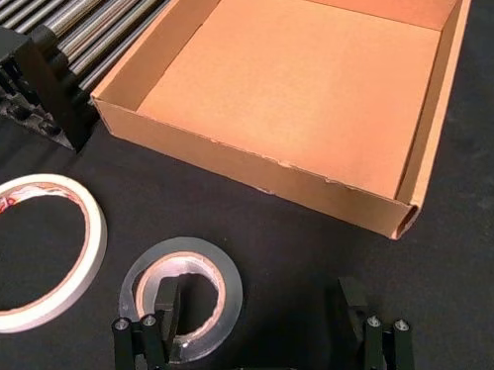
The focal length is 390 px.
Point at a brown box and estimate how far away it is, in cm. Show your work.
Location: (252, 181)
Endpoints: (140, 38), (445, 116)
Span in pixels = √((445 − 140)² + (116 − 38)²) = 315 px
Actual span ≈ 20.2 cm
Distance = focal length × actual span / span in pixels = 390 × 20.2 / 315 = 25.0 cm
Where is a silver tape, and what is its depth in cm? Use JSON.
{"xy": [215, 271], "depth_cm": 19.8}
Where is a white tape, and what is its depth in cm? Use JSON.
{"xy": [26, 313], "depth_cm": 19.7}
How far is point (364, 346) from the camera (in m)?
0.147
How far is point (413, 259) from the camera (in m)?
0.214
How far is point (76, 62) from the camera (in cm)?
24.8
